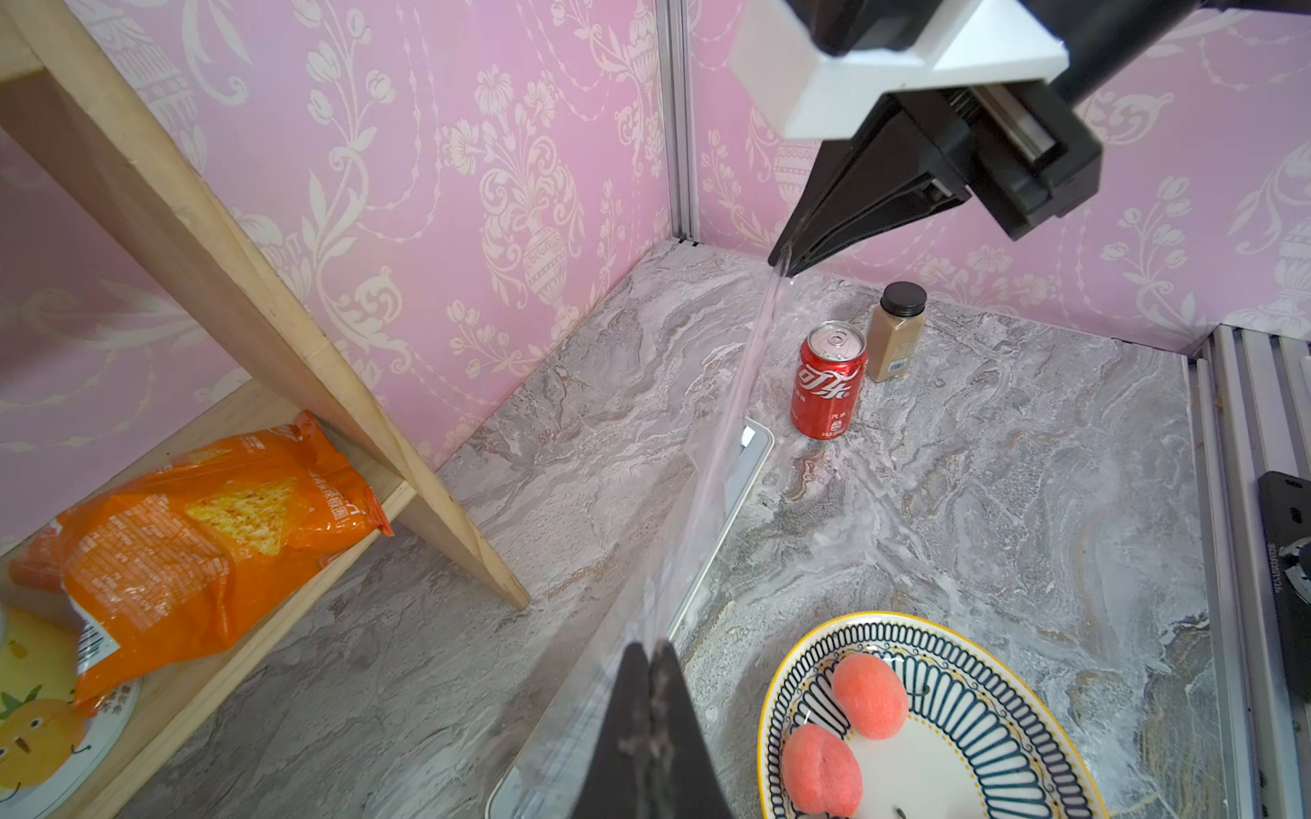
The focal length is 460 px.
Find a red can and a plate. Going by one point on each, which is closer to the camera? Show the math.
Red can: at (835, 353), depth ≈ 43.9 cm
Plate: at (980, 757), depth ≈ 32.2 cm
Depths: 32.2 < 43.9
Answer: plate
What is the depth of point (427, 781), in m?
0.36
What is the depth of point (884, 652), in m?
0.37
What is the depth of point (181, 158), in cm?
15.8
